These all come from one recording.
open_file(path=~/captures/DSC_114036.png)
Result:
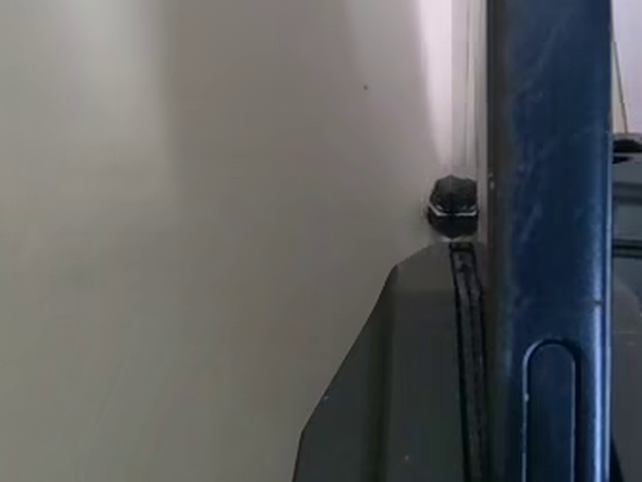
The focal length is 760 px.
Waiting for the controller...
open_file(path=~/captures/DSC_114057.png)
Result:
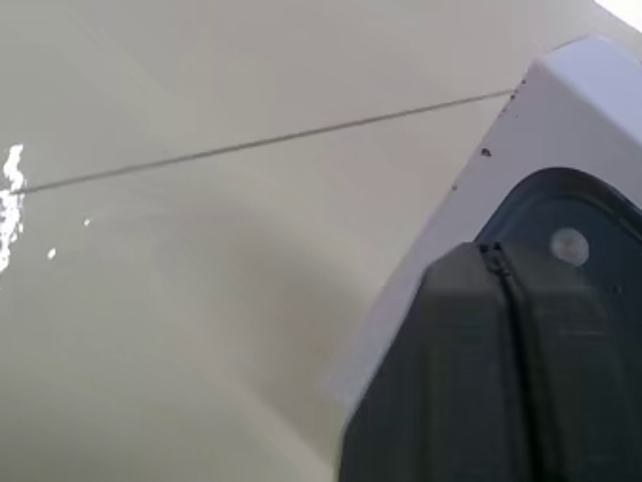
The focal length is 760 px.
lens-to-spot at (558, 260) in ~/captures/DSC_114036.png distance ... 57 mm
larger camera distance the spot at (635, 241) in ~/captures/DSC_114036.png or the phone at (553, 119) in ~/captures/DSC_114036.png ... the spot at (635, 241) in ~/captures/DSC_114036.png
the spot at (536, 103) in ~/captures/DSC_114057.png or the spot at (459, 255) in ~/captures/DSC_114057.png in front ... the spot at (459, 255) in ~/captures/DSC_114057.png
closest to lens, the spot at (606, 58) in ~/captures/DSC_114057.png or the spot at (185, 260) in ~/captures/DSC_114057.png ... the spot at (606, 58) in ~/captures/DSC_114057.png
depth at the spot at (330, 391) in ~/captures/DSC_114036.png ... 70 mm
